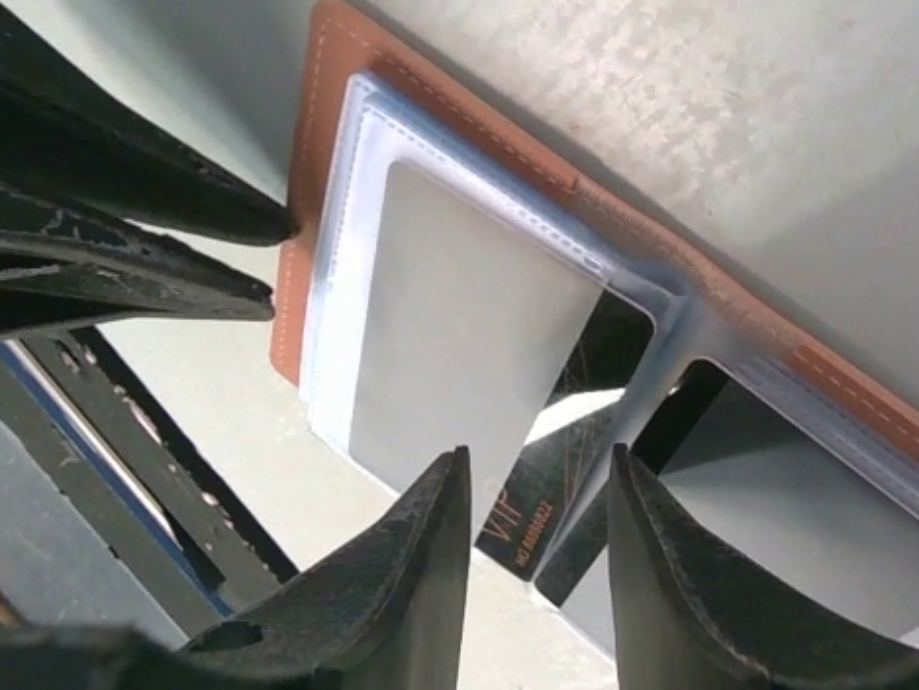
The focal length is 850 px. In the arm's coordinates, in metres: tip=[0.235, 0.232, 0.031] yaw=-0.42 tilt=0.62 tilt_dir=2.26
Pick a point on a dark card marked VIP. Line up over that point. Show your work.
Dark card marked VIP: at (571, 491)
Where the gripper would land: (572, 432)
Error right in the picture ≈ 0.001 m
Error up in the picture ≈ -0.014 m
Picture right, in the arm's axes = (cos(yaw), sin(yaw)) = (cos(-0.42), sin(-0.42)) = (0.913, -0.408)
Picture up, in the arm's axes = (-sin(yaw), cos(yaw)) = (0.408, 0.913)
Move = error right × picture right + error up × picture up = 0.001 × (0.913, -0.408) + (-0.014) × (0.408, 0.913) = (-0.005, -0.013) m
New position = tip + move = (0.235, 0.232) + (-0.005, -0.013) = (0.230, 0.219) m
Length of the move = √((-0.005)² + (-0.013)²) = 0.014 m
Lined up to begin with (within 0.02 m)? 0.014 < 0.02, so yes
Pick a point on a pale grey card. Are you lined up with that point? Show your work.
Pale grey card: at (455, 332)
Where the gripper would land: (572, 432)
Error right in the picture ≈ -0.027 m
Error up in the picture ≈ 0.012 m
Picture right, in the arm's axes = (cos(yaw), sin(yaw)) = (cos(-0.42), sin(-0.42)) = (0.913, -0.408)
Picture up, in the arm's axes = (-sin(yaw), cos(yaw)) = (0.408, 0.913)
Move = error right × picture right + error up × picture up = -0.027 × (0.913, -0.408) + 0.012 × (0.408, 0.913) = (-0.020, 0.022) m
New position = tip + move = (0.235, 0.232) + (-0.020, 0.022) = (0.215, 0.254) m
Length of the move = √((-0.020)² + 0.022²) = 0.030 m
Lined up (within 0.02 m)? 0.030 ≥ 0.02, so no
